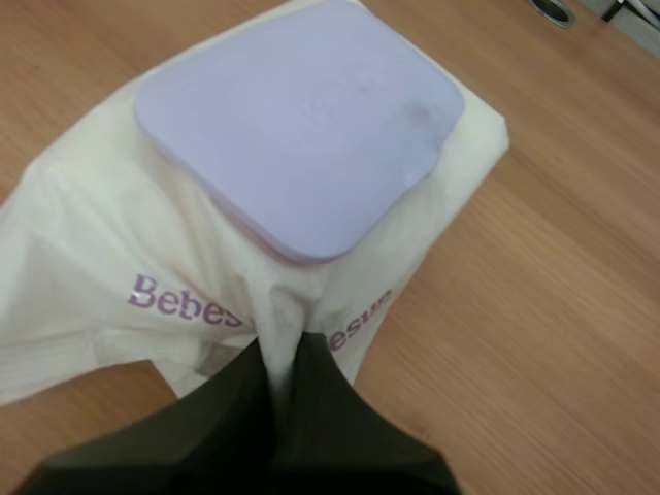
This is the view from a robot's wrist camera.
Depth-wise, of the point at (x=507, y=173) and the point at (x=146, y=325), the nearer is the point at (x=146, y=325).
From where the picture was taken, the point at (x=635, y=129) is about 38.2 centimetres away.
The point at (x=504, y=320) lies at roughly 20.6 centimetres from the camera.
From the lens, the point at (x=364, y=297) is about 14.3 centimetres away.
Of the point at (x=547, y=89) and the point at (x=136, y=243), the one sitting further away is the point at (x=547, y=89).
